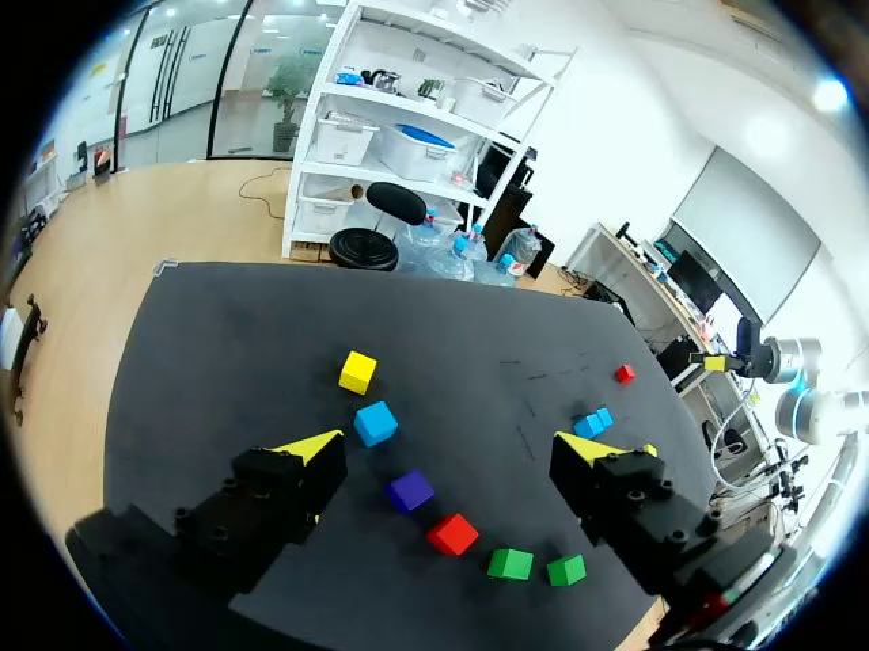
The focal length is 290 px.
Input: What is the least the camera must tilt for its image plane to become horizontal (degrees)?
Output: 49
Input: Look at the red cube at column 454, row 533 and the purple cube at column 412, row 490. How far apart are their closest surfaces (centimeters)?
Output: 2.5
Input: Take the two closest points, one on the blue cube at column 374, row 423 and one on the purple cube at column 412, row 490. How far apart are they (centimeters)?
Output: 4.0
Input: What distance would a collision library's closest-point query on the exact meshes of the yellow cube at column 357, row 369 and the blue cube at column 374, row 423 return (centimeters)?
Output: 2.3
